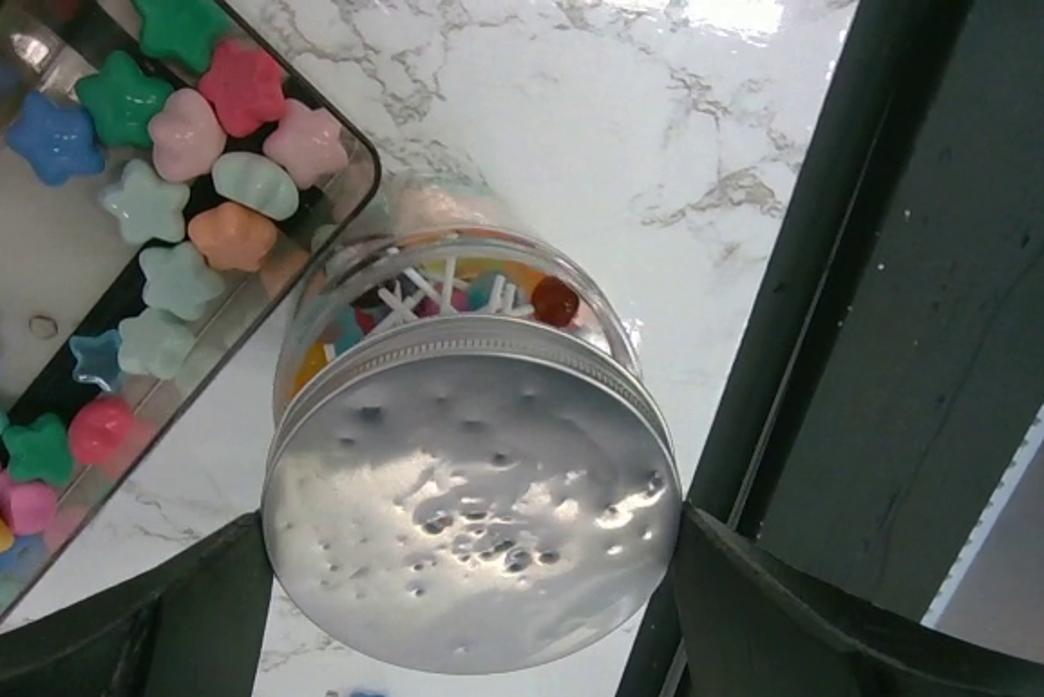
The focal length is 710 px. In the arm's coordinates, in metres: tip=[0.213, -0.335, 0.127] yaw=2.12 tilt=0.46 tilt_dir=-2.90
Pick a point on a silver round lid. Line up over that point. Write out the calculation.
Silver round lid: pixel (473, 496)
Where the gripper would land: (472, 525)
Offset right in the image ≈ -0.001 m
Offset up in the image ≈ 0.014 m
Image right, in the arm's axes = (cos(yaw), sin(yaw)) = (cos(2.12), sin(2.12)) = (-0.522, 0.853)
Image up, in the arm's axes = (-sin(yaw), cos(yaw)) = (-0.853, -0.522)
Move = offset right * image right + offset up * image up = -0.001 * (-0.522, 0.853) + 0.014 * (-0.853, -0.522) = (-0.011, -0.008) m
New position = tip + move = (0.213, -0.335) + (-0.011, -0.008) = (0.202, -0.343) m
Distance to move = sqrt((-0.011)^2 + (-0.008)^2) = 0.014 m
Lined up before moving (within 0.02 m)? 0.014 < 0.02, so yes
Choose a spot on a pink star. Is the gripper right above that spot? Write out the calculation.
Pink star: pixel (303, 143)
Where the gripper would land: (472, 525)
Offset right in the image ≈ -0.034 m
Offset up in the image ≈ 0.070 m
Image right, in the arm's axes = (cos(yaw), sin(yaw)) = (cos(2.12), sin(2.12)) = (-0.522, 0.853)
Image up, in the arm's axes = (-sin(yaw), cos(yaw)) = (-0.853, -0.522)
Move = offset right * image right + offset up * image up = -0.034 * (-0.522, 0.853) + 0.070 * (-0.853, -0.522) = (-0.042, -0.066) m
New position = tip + move = (0.213, -0.335) + (-0.042, -0.066) = (0.171, -0.401) m
Distance to move = sqrt((-0.042)^2 + (-0.066)^2) = 0.078 m
Lined up (within 0.02 m)? 0.078 >= 0.02, so no
